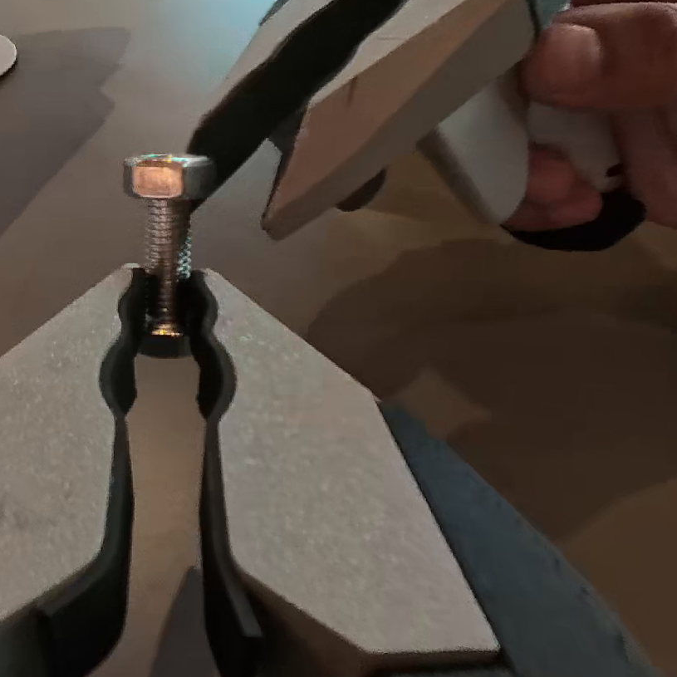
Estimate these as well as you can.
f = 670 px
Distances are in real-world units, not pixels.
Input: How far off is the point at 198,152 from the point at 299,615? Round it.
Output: 12 centimeters
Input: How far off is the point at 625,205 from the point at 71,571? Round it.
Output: 21 centimeters
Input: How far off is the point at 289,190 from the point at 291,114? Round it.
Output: 5 centimeters
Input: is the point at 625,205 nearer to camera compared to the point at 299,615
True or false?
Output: false
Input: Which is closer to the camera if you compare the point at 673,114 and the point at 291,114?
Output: the point at 291,114
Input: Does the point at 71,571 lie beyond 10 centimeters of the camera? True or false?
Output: false
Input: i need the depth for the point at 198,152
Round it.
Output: 16 centimeters
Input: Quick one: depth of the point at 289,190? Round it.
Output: 13 centimeters
